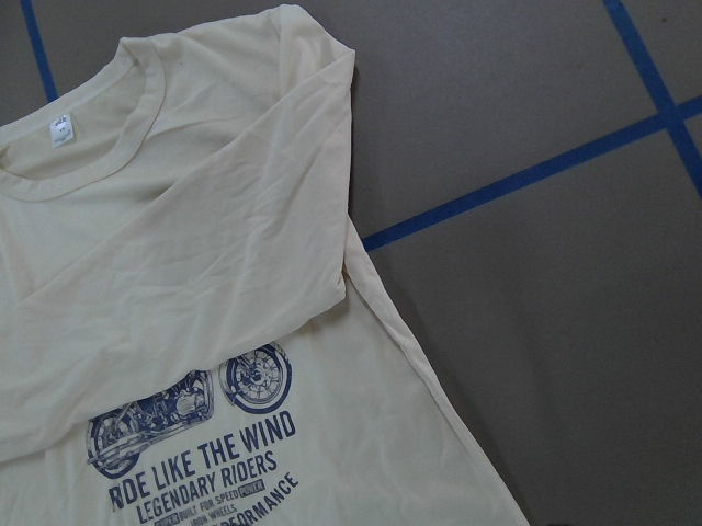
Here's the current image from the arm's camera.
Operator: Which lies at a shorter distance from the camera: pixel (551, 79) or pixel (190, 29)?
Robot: Pixel (551, 79)
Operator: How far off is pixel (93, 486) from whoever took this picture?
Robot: Around 37.1 cm
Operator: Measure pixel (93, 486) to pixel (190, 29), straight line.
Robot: Around 34.7 cm
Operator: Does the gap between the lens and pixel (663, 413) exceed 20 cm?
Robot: Yes
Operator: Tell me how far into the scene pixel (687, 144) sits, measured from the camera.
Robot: Around 29.8 cm
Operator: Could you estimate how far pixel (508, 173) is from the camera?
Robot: Around 32.1 cm
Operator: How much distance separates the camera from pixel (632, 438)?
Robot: Around 29.2 cm
